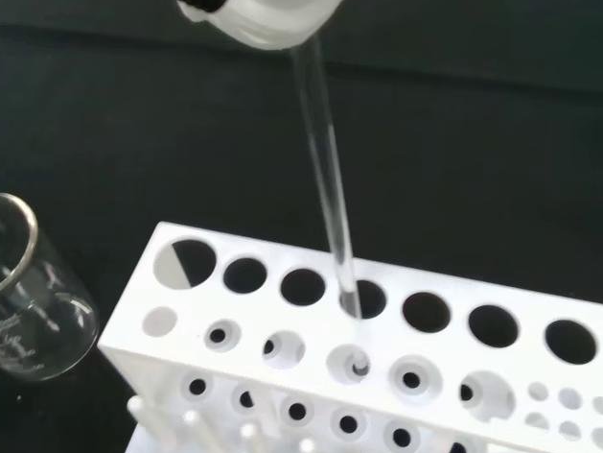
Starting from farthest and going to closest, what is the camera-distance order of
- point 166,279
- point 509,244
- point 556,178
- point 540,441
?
point 556,178 → point 509,244 → point 166,279 → point 540,441

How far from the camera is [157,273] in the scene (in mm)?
287

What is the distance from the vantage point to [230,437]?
314 mm

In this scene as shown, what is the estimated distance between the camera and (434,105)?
0.46 metres

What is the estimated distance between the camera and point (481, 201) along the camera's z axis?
400mm

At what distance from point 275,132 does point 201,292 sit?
0.21 metres

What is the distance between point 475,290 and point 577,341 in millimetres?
107

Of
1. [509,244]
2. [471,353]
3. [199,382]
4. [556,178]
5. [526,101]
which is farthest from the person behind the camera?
[526,101]

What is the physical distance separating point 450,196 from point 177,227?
19.8 centimetres

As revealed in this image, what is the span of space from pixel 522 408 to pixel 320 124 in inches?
5.48

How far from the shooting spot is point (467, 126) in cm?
44.1

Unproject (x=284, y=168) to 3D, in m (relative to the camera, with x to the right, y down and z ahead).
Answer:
(-0.013, -0.043, 0.430)

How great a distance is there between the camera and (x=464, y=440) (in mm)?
301

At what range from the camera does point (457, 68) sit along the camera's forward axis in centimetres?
48.0

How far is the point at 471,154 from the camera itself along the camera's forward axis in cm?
42.5

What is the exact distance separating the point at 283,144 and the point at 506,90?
180mm

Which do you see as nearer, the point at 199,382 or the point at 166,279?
the point at 166,279

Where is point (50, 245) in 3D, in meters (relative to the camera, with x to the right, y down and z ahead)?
(-0.132, 0.010, 0.310)

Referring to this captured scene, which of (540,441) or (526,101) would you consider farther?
(526,101)

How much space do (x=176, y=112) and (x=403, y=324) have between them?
293 millimetres

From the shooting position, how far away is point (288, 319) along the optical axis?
0.861 feet

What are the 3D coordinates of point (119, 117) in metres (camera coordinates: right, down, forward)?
(-0.146, -0.088, 0.474)
